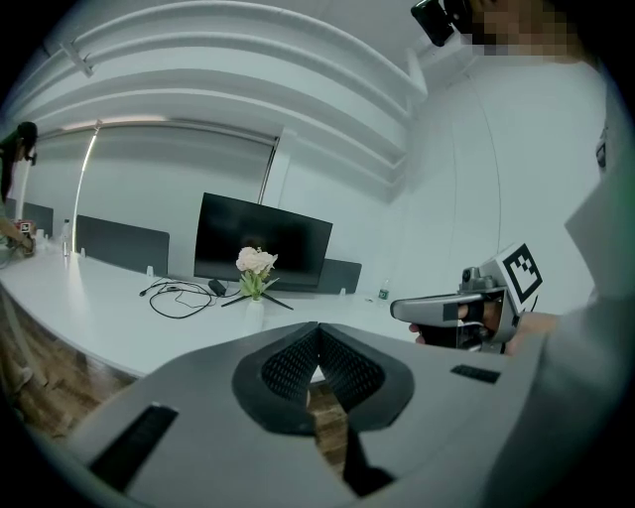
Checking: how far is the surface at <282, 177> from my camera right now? The camera is 0.828 metres from the surface at <282, 177>.
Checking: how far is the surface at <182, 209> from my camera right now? The camera is 0.748 metres from the surface at <182, 209>.
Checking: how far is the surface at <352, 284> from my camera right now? The camera is 1.072 metres from the surface at <352, 284>.
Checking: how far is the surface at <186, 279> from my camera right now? The camera is 0.788 metres from the surface at <186, 279>.
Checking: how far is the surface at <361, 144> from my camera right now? The camera is 1.034 metres from the surface at <361, 144>.
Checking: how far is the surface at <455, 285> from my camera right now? The camera is 0.727 metres from the surface at <455, 285>.
